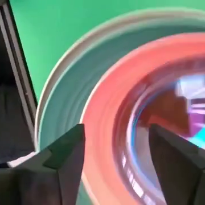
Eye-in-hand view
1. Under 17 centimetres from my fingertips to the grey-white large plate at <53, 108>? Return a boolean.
true
